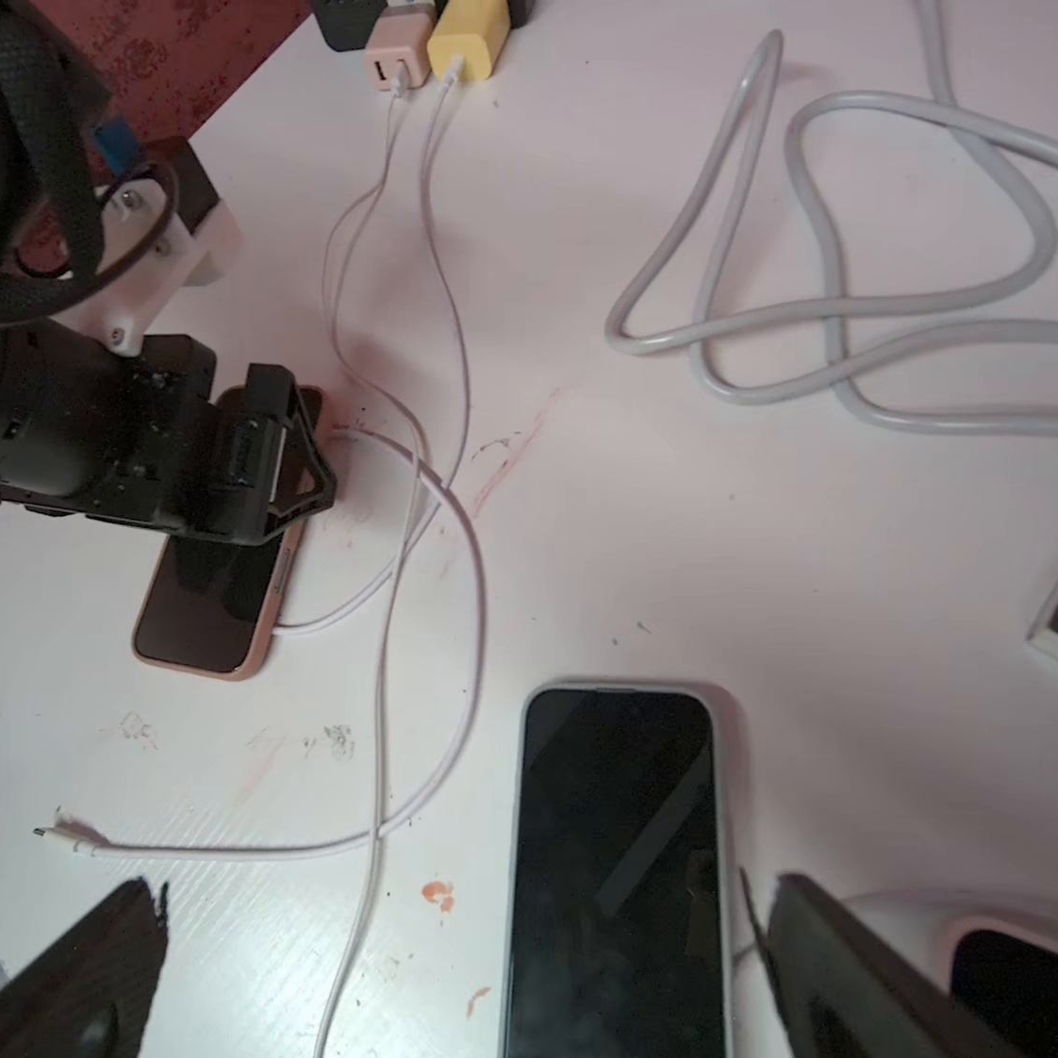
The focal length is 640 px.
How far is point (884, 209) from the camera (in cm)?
30.3
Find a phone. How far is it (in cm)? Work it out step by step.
Location: (619, 1054)
Opposite edges: (512, 909), (724, 909)
Size in pixels = 724 - 512 = 212 px
Actual size ≈ 7.1 cm
Distance = focal length × actual size / size in pixels = 640 × 7.1 / 212 = 21.4 cm
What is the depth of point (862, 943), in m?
0.078
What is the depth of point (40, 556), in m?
0.370
